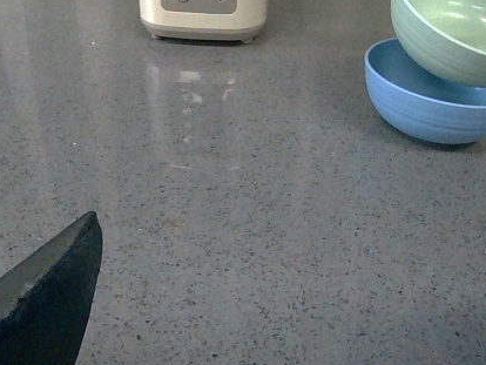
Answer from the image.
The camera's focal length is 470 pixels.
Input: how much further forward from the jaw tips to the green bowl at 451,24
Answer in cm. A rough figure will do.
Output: 34 cm.
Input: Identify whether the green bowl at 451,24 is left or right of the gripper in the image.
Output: Right.
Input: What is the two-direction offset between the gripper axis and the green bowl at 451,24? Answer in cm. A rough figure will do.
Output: Right by 18 cm, down by 6 cm.
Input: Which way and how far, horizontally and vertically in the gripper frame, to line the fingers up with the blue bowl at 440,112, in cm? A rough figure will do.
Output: Right by 13 cm, down by 9 cm.
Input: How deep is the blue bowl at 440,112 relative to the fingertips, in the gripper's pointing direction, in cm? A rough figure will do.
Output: 23 cm.
